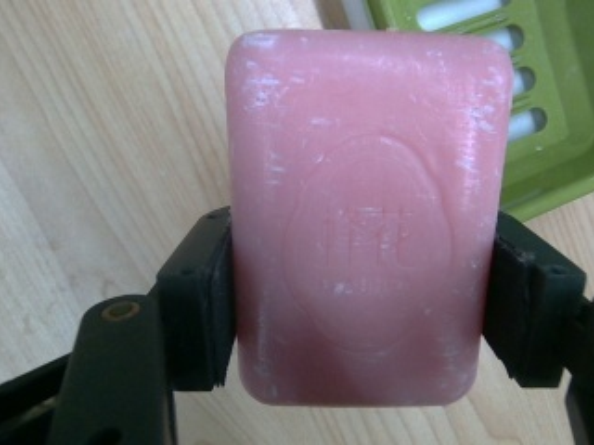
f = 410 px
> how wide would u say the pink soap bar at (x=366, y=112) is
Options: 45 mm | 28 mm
45 mm
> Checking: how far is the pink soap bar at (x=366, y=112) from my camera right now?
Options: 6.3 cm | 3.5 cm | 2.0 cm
6.3 cm
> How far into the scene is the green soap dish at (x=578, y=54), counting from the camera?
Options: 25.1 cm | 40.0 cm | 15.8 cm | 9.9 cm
15.8 cm
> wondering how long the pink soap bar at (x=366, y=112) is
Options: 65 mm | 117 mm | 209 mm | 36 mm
65 mm
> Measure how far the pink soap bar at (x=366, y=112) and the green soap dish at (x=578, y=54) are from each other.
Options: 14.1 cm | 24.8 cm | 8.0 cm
14.1 cm
